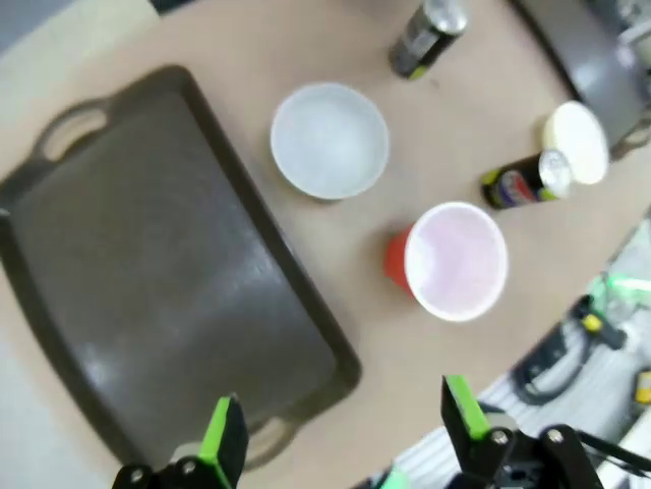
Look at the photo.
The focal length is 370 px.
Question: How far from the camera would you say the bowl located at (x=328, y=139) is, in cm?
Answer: 37.9 centimetres.

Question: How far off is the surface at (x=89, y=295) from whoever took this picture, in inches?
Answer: It's 12.4 inches away.

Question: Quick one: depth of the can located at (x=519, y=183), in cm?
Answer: It's about 36.3 centimetres away.

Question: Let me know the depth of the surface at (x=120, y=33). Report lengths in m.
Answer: 0.318 metres from the camera.

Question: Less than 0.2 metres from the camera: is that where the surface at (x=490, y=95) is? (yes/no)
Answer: No.

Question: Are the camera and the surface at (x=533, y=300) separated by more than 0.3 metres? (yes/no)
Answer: Yes.

